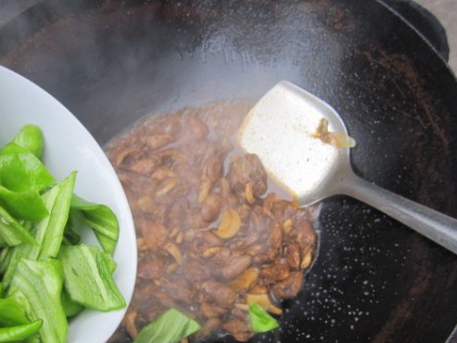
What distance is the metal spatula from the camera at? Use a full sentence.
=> In camera coordinates, the metal spatula has a depth of 65.0 centimeters.
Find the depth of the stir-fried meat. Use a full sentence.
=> The stir-fried meat appears at a camera distance of 66.4 centimeters.
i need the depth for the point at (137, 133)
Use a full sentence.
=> The point at (137, 133) is at a depth of 71.8 centimeters.
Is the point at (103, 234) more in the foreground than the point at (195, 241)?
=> yep
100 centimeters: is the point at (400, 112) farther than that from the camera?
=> nope
